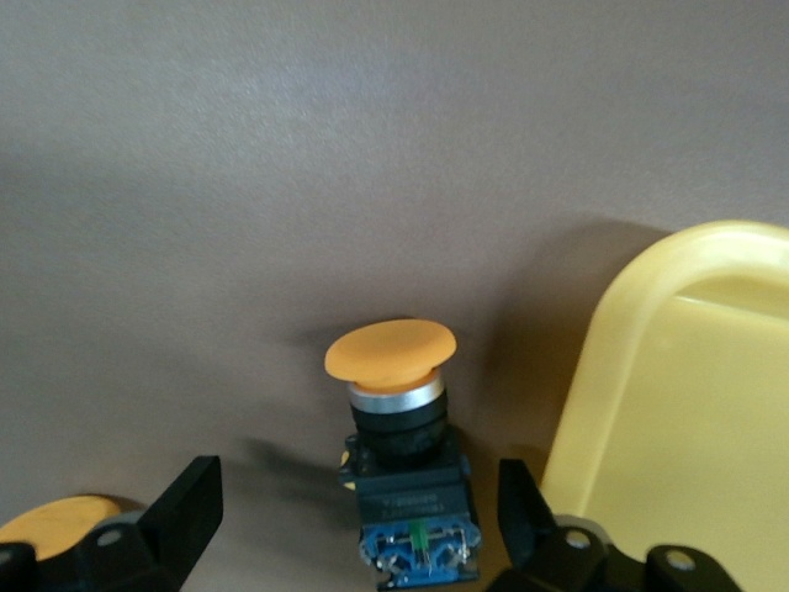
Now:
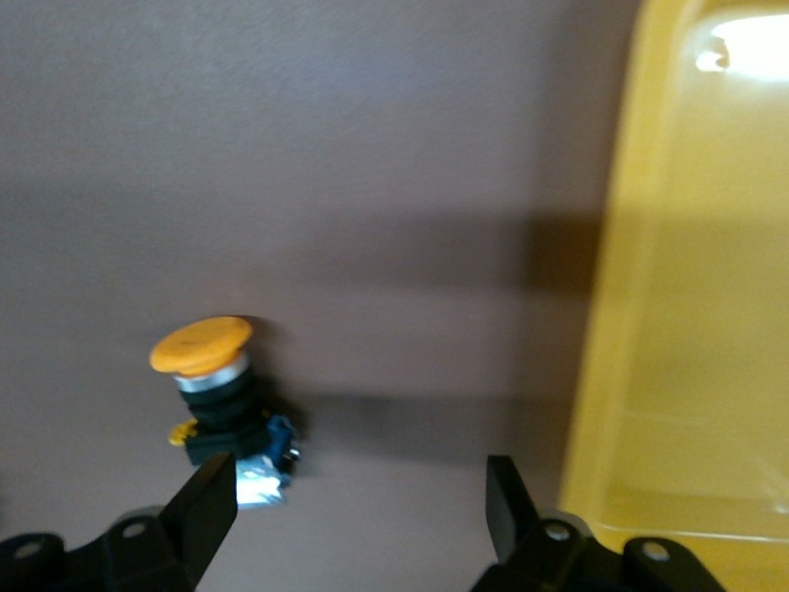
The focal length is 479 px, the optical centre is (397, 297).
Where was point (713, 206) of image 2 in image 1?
[649, 482]
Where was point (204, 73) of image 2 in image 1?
[135, 239]
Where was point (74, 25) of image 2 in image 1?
[1, 161]
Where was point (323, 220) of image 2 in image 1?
[235, 415]
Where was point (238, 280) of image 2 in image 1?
[125, 459]
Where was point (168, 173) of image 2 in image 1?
[70, 331]
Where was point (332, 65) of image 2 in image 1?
[276, 263]
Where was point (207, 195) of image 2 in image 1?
[110, 363]
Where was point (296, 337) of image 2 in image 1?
hidden
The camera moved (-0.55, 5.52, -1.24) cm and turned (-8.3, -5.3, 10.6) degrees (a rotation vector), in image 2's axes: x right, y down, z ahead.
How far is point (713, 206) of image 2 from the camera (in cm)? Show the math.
Same point in image 1: (649, 482)
Lens distortion: small
Without the rotation = (649, 482) rotated by (8.3, 5.3, -10.6) degrees = (722, 361)
Disparity in y = 361 - 206 = 155 px
Pixels from centre = 361 - 297 = 64 px
Depth = (focal length * move down - pixels from centre * move ahead) / disparity = (479 * 5.52 - 64 * (-1.24)) / 155 = (2644.08 - (-79.36)) / 155 = 2723.44 / 155 = 17.6 cm
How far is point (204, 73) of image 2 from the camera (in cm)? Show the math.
Same point in image 1: (135, 239)
Lens distortion: small
Without the rotation = (135, 239) rotated by (8.3, 5.3, -10.6) degrees = (173, 216)
Disparity in y = 216 - 73 = 143 px
Pixels from centre = 216 - 297 = -81 px
Depth = (focal length * move down - pixels from centre * move ahead) / disparity = (479 * 5.52 - (-81) * (-1.24)) / 143 = (2644.08 - 100.44) / 143 = 2543.64 / 143 = 17.8 cm
